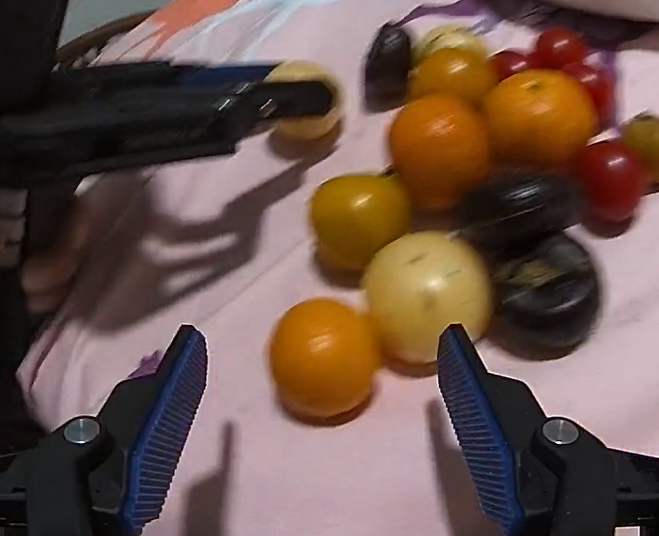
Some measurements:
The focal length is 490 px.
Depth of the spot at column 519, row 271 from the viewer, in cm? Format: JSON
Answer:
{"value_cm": 15}
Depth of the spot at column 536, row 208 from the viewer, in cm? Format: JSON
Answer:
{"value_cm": 15}
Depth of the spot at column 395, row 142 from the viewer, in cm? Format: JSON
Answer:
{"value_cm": 18}
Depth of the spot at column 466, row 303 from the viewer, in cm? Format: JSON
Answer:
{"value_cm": 15}
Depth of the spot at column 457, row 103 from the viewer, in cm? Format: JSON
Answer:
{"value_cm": 18}
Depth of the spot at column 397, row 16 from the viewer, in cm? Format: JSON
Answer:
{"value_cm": 31}
